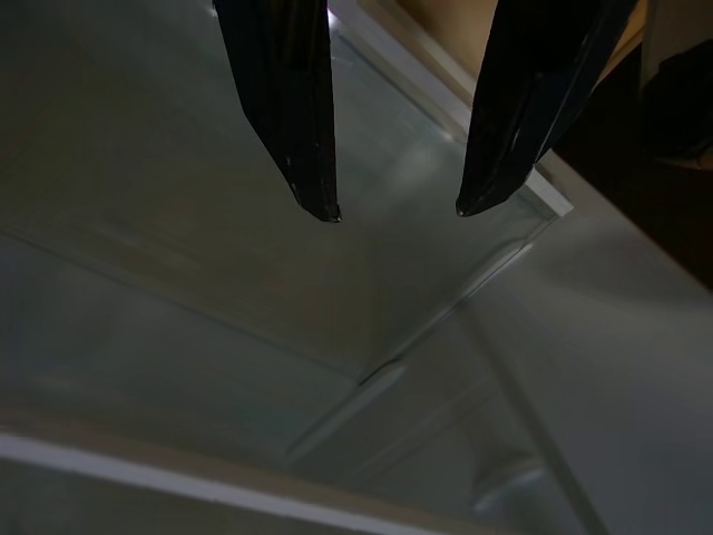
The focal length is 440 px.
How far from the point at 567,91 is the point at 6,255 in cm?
39.5

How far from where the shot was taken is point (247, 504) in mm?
120

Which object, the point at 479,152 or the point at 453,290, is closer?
the point at 479,152

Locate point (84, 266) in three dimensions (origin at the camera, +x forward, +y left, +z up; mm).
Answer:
(353, 220, 7)

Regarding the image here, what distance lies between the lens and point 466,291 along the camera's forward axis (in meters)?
0.402

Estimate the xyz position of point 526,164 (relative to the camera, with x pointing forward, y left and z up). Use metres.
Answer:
(0.081, -0.031, 0.020)

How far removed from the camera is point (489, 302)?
0.383m

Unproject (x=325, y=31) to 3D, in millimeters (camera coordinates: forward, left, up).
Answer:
(69, 5, 38)

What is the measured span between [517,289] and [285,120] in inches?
12.95

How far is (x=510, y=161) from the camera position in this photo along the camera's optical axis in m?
0.081

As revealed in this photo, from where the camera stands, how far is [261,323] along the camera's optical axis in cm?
43.0

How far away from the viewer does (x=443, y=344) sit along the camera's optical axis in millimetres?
401

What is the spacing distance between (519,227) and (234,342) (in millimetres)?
282

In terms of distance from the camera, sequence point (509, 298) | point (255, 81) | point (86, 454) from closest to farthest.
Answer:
point (255, 81) → point (86, 454) → point (509, 298)

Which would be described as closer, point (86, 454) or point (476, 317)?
point (86, 454)

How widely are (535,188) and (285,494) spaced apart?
1.016 ft

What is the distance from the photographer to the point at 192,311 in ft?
1.309

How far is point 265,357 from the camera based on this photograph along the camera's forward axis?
440 millimetres

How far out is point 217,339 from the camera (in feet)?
1.363

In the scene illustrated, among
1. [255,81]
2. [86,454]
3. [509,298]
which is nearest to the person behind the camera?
[255,81]

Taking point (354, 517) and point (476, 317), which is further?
point (476, 317)

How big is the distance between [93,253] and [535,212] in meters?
0.366

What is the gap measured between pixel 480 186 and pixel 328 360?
38.9cm
